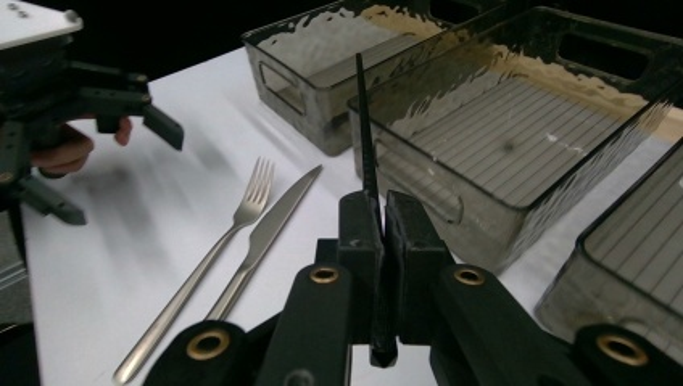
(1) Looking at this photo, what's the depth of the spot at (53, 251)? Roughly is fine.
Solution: 12 in
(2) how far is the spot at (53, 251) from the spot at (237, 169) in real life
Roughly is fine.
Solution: 7 in
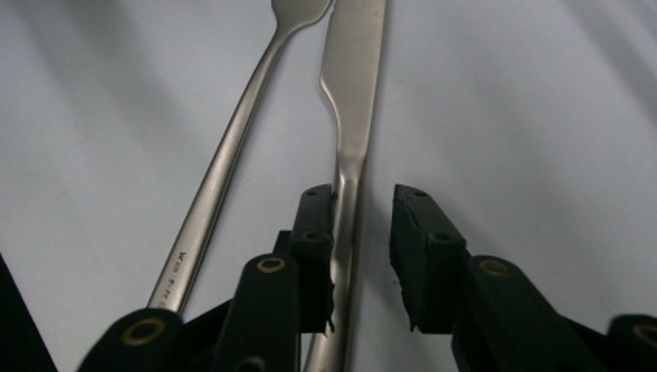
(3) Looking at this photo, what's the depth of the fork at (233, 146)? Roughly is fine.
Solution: 5 in
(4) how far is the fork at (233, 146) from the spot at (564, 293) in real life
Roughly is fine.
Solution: 5 in
